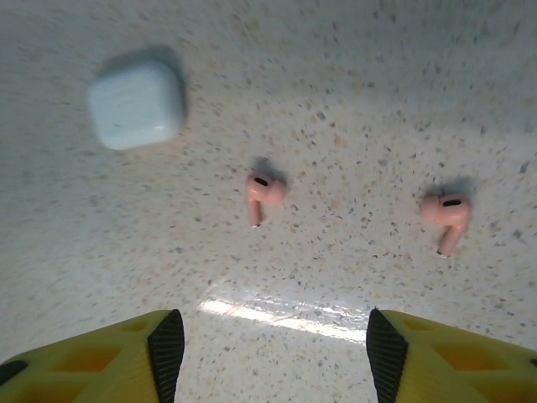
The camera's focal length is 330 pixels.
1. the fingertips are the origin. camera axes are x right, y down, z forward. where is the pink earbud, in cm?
(-0.5, -4.2, 8.5)
